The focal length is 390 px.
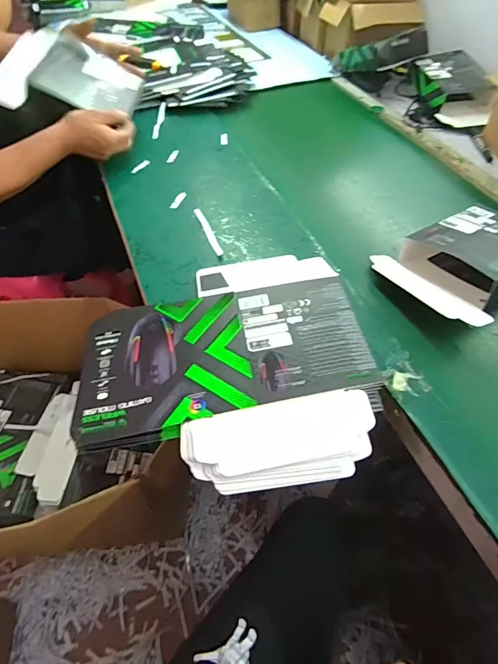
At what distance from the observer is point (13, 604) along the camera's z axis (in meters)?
1.01

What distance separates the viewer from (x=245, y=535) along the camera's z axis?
1116 mm

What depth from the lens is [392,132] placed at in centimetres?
94.3

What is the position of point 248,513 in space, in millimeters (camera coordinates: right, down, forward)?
(0, 502, 1140)

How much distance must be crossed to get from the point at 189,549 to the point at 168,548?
54mm

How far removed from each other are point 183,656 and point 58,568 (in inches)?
28.03

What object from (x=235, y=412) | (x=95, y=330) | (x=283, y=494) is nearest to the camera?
(x=235, y=412)

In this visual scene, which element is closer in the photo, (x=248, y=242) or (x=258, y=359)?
(x=258, y=359)

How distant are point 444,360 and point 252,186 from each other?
492mm

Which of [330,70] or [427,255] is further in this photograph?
[330,70]

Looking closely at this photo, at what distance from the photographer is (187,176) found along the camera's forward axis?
2.651 ft

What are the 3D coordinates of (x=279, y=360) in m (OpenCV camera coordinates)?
(0.039, 0.035, 0.498)

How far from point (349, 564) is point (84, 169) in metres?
1.18

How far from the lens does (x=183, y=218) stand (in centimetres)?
72.3

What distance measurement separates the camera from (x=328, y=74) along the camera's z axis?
1.16 metres

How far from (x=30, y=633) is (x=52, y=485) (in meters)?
0.36

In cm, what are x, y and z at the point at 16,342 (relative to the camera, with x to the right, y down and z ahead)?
(-65.4, 2.4, 114.9)

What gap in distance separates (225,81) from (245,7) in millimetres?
605

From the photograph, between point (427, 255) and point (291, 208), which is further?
point (291, 208)

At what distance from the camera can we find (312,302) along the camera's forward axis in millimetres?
550

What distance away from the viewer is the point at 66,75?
0.79 metres

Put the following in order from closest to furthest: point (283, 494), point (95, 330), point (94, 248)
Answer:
1. point (95, 330)
2. point (94, 248)
3. point (283, 494)

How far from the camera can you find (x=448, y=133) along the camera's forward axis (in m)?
0.95
